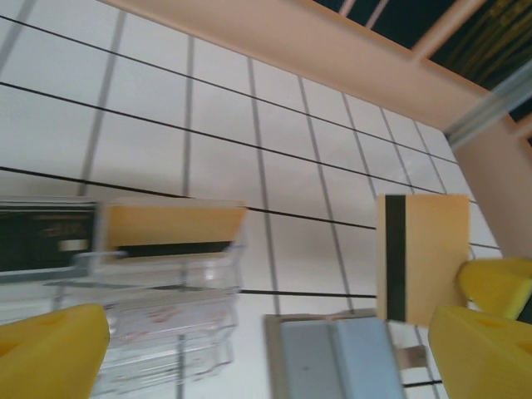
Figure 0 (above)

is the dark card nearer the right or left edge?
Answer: Left.
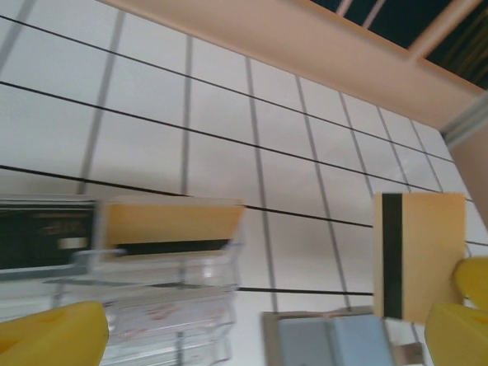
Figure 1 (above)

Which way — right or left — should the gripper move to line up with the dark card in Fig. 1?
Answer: Left.
